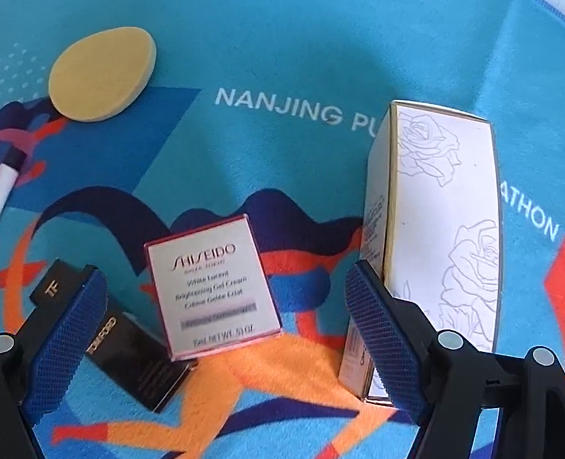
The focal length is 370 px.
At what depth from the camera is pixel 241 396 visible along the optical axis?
146mm

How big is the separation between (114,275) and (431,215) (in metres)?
0.139

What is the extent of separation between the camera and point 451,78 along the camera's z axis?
194mm

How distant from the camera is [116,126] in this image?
182 millimetres

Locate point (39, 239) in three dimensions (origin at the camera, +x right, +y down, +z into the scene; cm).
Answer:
(-12.8, 0.9, 16.3)

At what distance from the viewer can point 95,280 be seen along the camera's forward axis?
0.329ft

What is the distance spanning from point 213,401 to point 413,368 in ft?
0.329

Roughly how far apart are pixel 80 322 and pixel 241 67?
164mm

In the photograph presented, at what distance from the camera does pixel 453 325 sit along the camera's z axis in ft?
0.357

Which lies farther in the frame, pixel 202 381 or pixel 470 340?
pixel 202 381

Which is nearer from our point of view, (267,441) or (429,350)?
(429,350)

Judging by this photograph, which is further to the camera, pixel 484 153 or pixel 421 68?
pixel 421 68

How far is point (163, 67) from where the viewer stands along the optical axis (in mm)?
194

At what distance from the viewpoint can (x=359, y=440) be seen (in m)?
0.141

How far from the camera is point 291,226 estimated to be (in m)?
0.168

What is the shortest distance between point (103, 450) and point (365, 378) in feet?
0.411

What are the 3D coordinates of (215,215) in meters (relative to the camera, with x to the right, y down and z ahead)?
(-0.031, -0.007, 0.169)

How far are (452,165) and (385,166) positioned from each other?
0.026 metres

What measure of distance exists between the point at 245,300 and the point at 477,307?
79mm

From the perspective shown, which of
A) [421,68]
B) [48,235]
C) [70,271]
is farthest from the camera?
[421,68]

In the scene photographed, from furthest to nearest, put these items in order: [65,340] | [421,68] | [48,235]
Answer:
[421,68] → [48,235] → [65,340]

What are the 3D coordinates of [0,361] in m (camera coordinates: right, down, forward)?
(-0.059, 0.032, 0.058)

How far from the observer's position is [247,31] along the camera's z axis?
0.666ft
